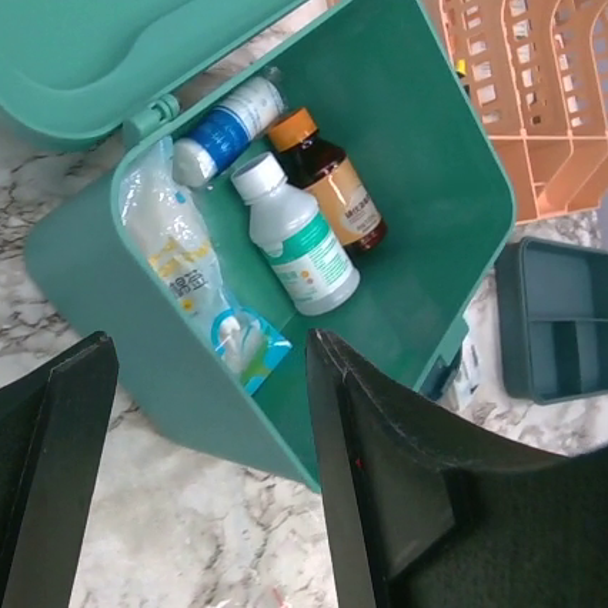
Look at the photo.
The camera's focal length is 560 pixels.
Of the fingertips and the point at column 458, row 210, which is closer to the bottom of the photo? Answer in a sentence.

The fingertips are nearer the bottom of the photo than the point at column 458, row 210.

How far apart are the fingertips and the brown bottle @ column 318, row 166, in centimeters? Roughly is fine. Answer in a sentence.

The brown bottle @ column 318, row 166 sits 22 cm from the gripper's fingertips.

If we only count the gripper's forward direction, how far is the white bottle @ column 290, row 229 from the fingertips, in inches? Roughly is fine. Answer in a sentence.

The fingertips would draw level with the white bottle @ column 290, row 229 after a forward move of 6 in.

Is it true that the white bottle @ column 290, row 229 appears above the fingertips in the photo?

Yes.

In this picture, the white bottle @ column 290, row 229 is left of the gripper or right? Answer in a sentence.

For alignment with the white bottle @ column 290, row 229, the direction of travel is right.

